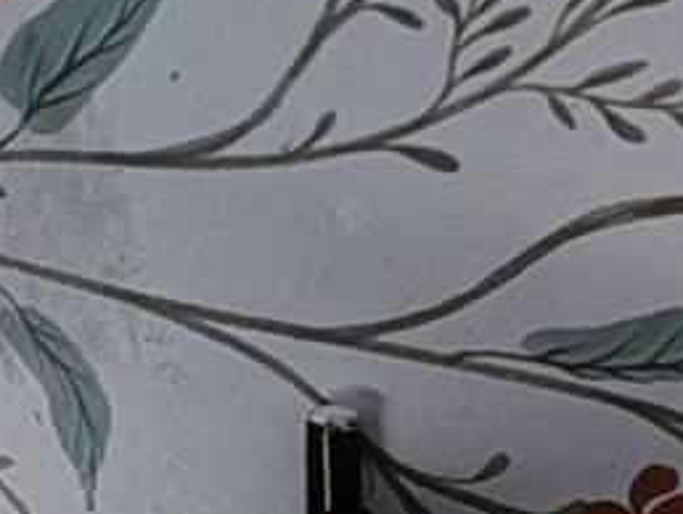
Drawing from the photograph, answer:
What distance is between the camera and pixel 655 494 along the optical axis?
0.096m

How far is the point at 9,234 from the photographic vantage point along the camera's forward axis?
4.30 inches

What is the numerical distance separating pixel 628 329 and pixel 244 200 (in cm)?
4.5

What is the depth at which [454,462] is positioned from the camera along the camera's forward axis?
0.330 feet

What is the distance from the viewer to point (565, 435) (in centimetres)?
9.8

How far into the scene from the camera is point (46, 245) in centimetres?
10.8

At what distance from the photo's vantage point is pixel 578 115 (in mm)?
94

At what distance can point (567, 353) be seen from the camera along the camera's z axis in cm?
9.7

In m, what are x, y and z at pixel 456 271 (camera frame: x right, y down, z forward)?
(0.013, 0.002, 0.099)

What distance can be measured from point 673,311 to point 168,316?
5.8cm

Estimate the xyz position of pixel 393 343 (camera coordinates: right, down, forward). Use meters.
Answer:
(0.006, 0.010, 0.101)

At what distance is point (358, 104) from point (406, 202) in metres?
0.012

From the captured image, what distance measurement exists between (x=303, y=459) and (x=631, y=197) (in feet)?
0.156

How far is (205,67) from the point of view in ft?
0.336

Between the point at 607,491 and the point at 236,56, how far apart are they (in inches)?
2.56

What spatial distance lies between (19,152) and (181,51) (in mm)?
25

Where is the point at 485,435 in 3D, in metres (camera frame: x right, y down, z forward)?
(0.016, 0.020, 0.100)

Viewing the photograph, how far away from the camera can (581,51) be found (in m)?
0.094
